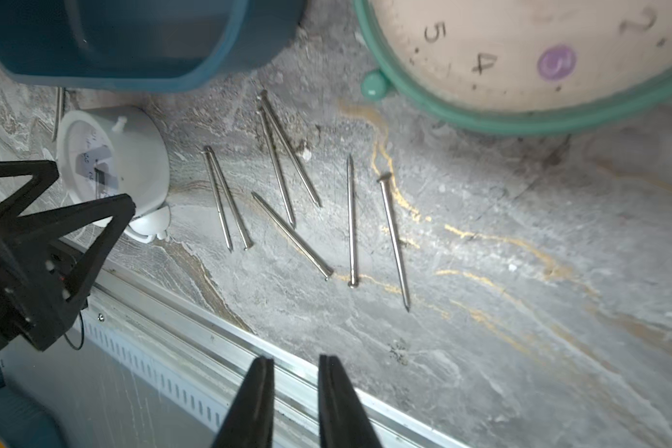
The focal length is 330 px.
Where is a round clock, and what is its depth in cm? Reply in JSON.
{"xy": [112, 158], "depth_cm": 23.6}
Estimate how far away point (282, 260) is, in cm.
22.9
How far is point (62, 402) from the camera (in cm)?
51.8
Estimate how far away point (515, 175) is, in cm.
14.9
